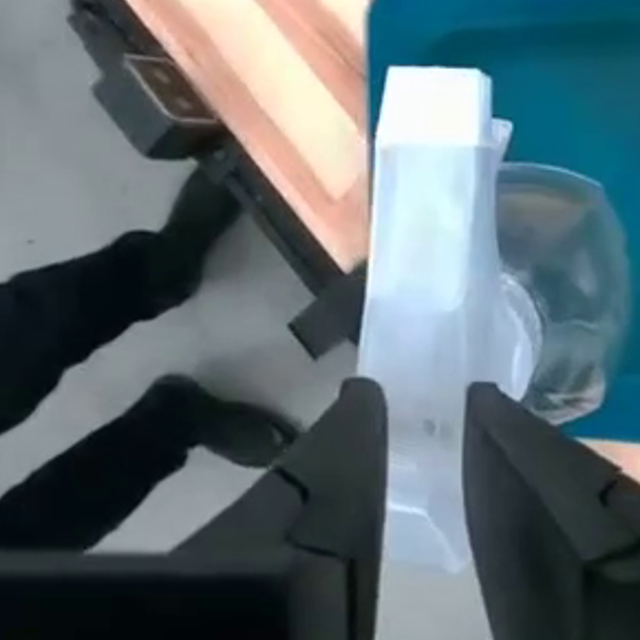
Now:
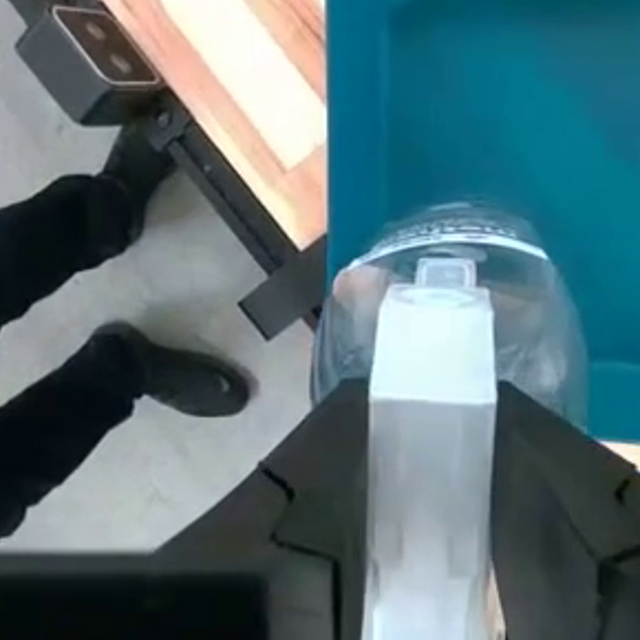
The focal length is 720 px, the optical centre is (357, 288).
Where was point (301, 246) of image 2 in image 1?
[345, 269]
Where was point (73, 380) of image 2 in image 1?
[132, 426]
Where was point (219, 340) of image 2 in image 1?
[270, 390]
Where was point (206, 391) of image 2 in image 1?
[259, 442]
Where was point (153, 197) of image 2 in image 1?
[210, 251]
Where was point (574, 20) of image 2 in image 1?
[598, 52]
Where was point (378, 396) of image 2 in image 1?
moved
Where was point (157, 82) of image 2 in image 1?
[215, 122]
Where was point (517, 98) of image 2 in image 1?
[547, 125]
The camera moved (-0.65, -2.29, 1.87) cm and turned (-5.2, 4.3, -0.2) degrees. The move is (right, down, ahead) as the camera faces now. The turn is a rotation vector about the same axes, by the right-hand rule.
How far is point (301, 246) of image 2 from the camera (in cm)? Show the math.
Match in image 1: (345, 269)
Lens distortion: small
Without the rotation = (345, 269) rotated by (5.2, -4.3, 0.2) degrees = (291, 203)
Parallax in y = 203 − 246 = -43 px
Pixels from centre = 203 − 288 = -85 px
Depth = (focal length × move down − pixels from centre × move ahead) ÷ parallax = (720 × (-2.29) − (-85) × 1.87) ÷ (-43) = (-1648.8 − (-158.95)) ÷ (-43) = -1489.85 ÷ (-43) = 34.6 cm
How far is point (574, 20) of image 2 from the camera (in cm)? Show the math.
Match in image 1: (598, 52)
Lens distortion: small
Without the rotation = (598, 52) rotated by (5.2, -4.3, 0.2) degrees = (547, -16)
Parallax in y = -16 − 20 = -36 px
Pixels from centre = -16 − 288 = -304 px
Depth = (focal length × move down − pixels from centre × move ahead) ÷ parallax = (720 × (-2.29) − (-304) × 1.87) ÷ (-36) = (-1648.8 − (-568.48)) ÷ (-36) = -1080.32 ÷ (-36) = 30.0 cm
